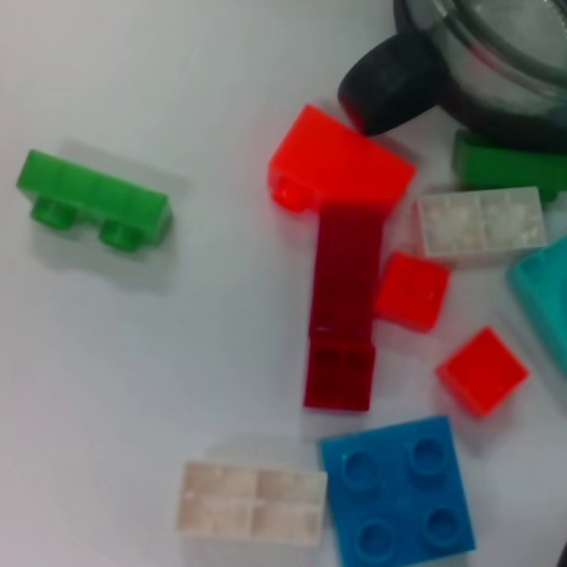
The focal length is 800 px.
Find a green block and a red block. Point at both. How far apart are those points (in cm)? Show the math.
Green block: at (133, 217), depth ≈ 18.8 cm
Red block: at (481, 373), depth ≈ 19.8 cm
Gap in the image plane ≈ 9.1 cm
Depth gap = 19.8 - 18.8 = 1.0 cm
Straight-line distance = sqrt(gap in the image plane^2 + depth gap^2) = sqrt(9.1^2 + 1.0^2) = 9.2 cm
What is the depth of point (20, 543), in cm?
17.9
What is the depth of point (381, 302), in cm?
20.0
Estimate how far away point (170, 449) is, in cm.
18.9
